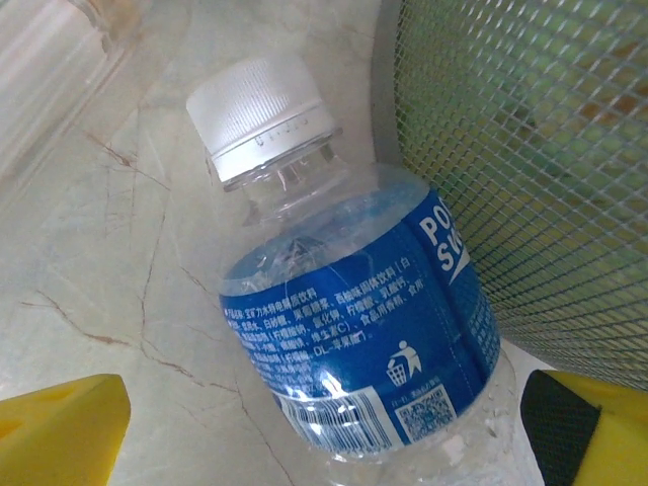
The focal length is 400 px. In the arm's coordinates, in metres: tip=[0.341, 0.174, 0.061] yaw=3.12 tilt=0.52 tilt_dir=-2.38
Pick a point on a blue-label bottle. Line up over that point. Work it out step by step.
Blue-label bottle: at (355, 334)
Going straight down, the gripper lands at: (325, 394)
Offset right in the picture ~ 0.000 m
Offset up in the picture ~ 0.019 m
Picture right, in the arm's axes = (cos(yaw), sin(yaw)) = (cos(3.12), sin(3.12)) = (-1.000, 0.022)
Picture up, in the arm's axes = (-sin(yaw), cos(yaw)) = (-0.022, -1.000)
Move = offset right * picture right + offset up * picture up = 0.000 * (-1.000, 0.022) + 0.019 * (-0.022, -1.000) = (0.000, -0.019) m
Target = tip + move = (0.341, 0.174) + (0.000, -0.019) = (0.341, 0.155) m
Distance to move = sqrt(0.000**2 + (-0.019)**2) = 0.019 m
Lined up before moving (within 0.02 m)? 0.019 < 0.02, so yes
